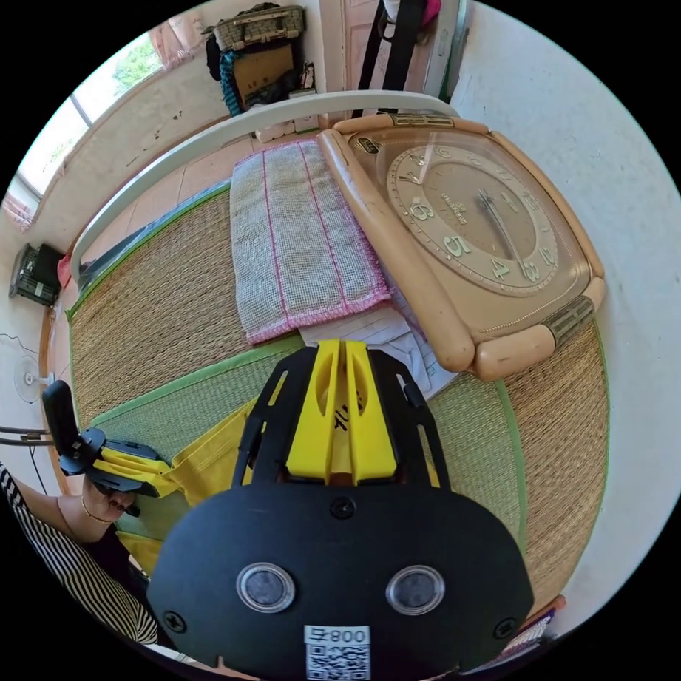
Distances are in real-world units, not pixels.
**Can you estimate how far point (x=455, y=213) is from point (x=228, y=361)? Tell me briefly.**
As the crow flies, point (x=228, y=361) to point (x=455, y=213) is 34.0cm.

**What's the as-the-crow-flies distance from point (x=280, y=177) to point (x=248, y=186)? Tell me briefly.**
Going straight from point (x=280, y=177) to point (x=248, y=186) covers 5.1cm.

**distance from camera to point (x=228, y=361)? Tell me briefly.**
The depth at point (x=228, y=361) is 22.7cm.

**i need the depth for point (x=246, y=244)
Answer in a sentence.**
From where the picture was taken, point (x=246, y=244) is about 23.6cm away.

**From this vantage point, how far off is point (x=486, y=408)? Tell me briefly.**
The depth of point (x=486, y=408) is 20.5cm.

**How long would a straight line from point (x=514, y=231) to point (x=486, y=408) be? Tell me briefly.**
Point (x=514, y=231) and point (x=486, y=408) are 24.6cm apart.

